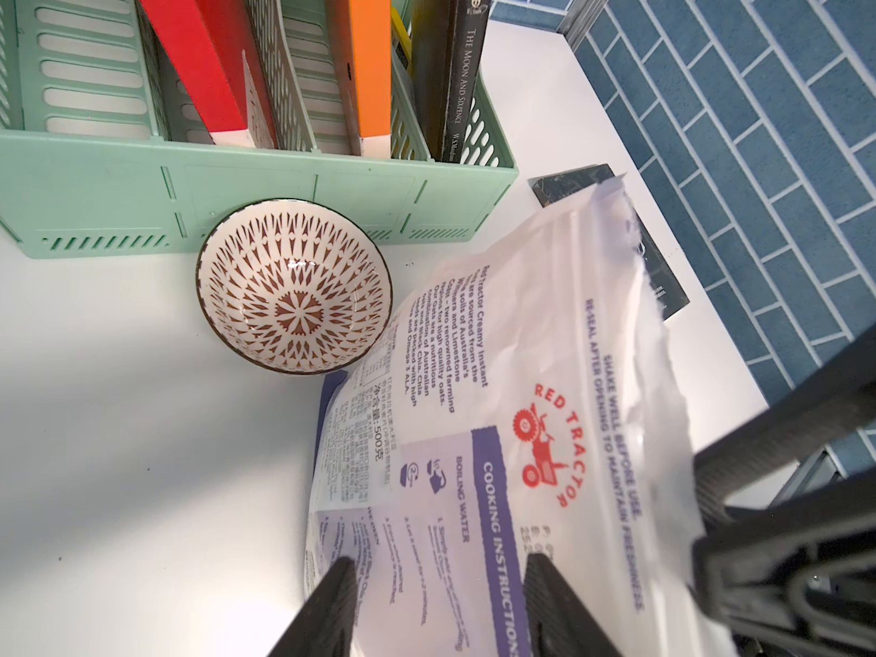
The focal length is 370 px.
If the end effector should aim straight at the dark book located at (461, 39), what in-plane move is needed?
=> Just 0.010 metres right and 0.135 metres up.
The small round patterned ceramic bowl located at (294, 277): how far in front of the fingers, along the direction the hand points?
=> Looks like 0.204 metres.
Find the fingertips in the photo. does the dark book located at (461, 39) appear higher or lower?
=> In the photo, the dark book located at (461, 39) appears higher than the fingertips.
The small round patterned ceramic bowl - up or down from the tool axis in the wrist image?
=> The answer is up.
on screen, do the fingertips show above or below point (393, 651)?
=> The fingertips appear above point (393, 651) in the image.
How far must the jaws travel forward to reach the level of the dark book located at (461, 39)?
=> About 0.164 metres, forward only.
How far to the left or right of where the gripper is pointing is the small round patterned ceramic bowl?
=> 0.109 metres left.
